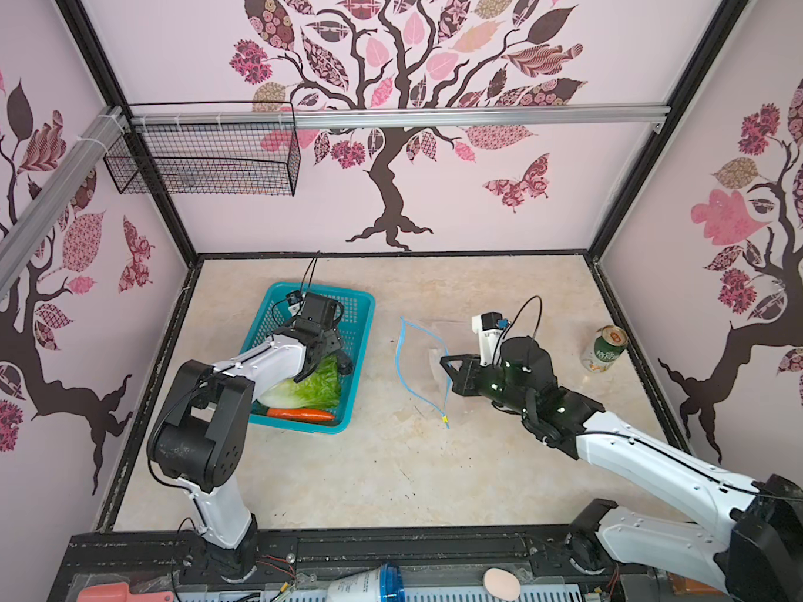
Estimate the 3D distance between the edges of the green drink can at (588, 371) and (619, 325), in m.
0.123
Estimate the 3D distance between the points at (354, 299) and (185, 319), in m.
0.456
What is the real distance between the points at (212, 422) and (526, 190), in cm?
98.0
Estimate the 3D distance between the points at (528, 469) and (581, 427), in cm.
34.0
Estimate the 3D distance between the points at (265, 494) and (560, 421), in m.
0.582
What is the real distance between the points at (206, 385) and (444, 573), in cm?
54.3
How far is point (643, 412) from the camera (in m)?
0.940
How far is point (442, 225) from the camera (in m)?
1.225
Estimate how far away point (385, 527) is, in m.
0.793
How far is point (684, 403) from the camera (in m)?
0.946
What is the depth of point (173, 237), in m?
1.180
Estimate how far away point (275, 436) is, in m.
0.904
